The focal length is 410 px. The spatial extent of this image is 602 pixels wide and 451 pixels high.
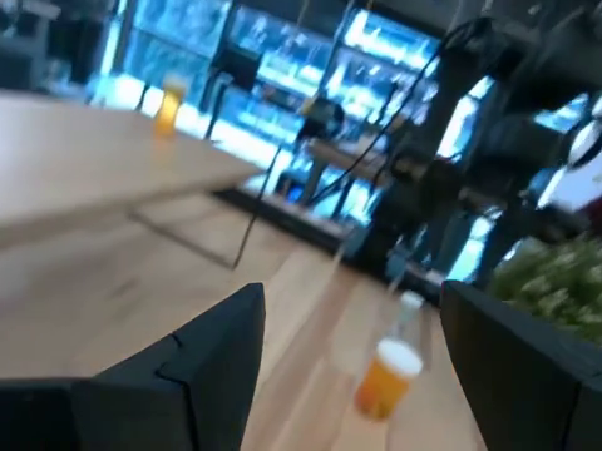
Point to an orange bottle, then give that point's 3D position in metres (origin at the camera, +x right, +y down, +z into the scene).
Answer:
(390, 373), at (0.082, 0.136, 0.367)

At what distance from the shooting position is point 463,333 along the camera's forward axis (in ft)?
0.30

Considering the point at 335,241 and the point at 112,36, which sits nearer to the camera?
the point at 335,241

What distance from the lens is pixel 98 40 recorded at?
159.42 inches

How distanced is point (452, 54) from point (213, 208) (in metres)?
0.47

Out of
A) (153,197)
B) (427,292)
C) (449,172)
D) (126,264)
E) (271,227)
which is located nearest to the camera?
(153,197)

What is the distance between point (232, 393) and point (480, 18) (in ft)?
2.12

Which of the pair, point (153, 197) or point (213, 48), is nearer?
point (153, 197)

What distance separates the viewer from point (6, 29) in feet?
10.57

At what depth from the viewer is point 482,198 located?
37.3cm

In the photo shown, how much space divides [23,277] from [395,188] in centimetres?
51.4

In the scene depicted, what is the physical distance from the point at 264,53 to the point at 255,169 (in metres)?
3.91

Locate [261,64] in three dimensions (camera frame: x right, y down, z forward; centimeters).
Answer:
(-38.7, -159.8, 405.0)

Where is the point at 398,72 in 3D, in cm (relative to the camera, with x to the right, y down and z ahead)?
(91.4, -143.8, 377.5)

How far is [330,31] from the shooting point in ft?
12.53

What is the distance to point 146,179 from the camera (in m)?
0.32

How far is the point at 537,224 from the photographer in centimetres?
36.6

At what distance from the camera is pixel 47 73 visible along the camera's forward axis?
365.7cm
